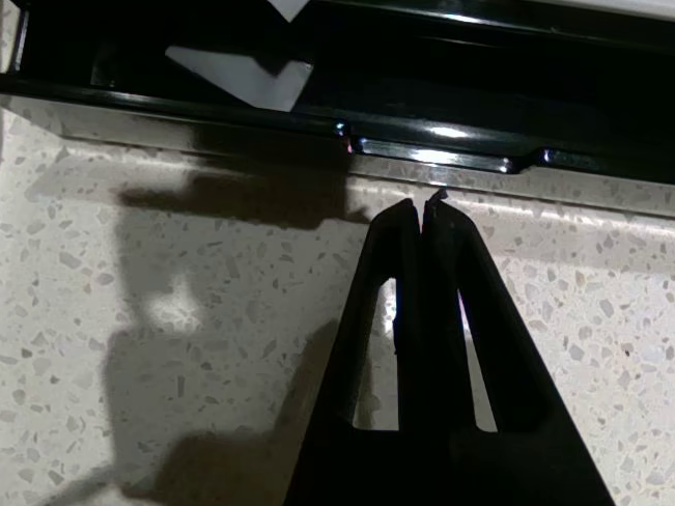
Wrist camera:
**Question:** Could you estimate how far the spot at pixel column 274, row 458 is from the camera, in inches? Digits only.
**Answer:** 7.9

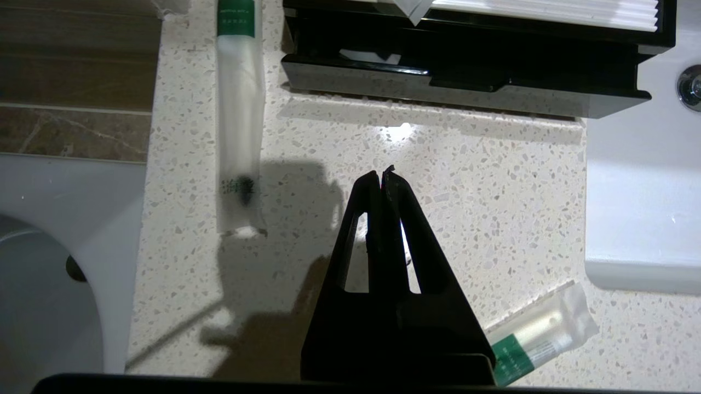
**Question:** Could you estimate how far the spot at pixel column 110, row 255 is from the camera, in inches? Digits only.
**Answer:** 18.4

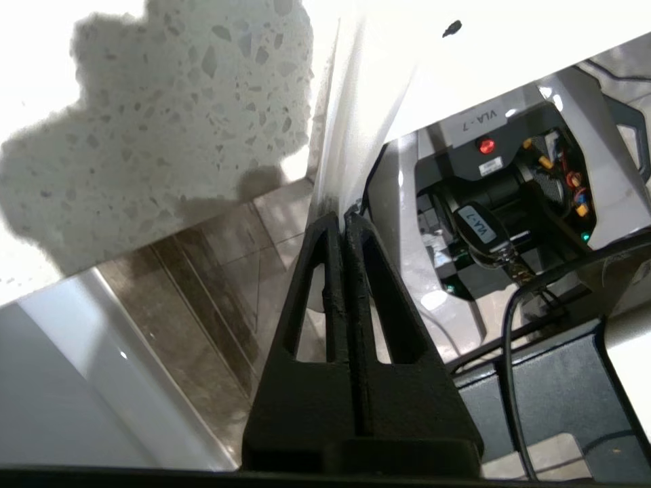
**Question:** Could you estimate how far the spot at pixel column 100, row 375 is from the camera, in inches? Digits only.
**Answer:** 17.8

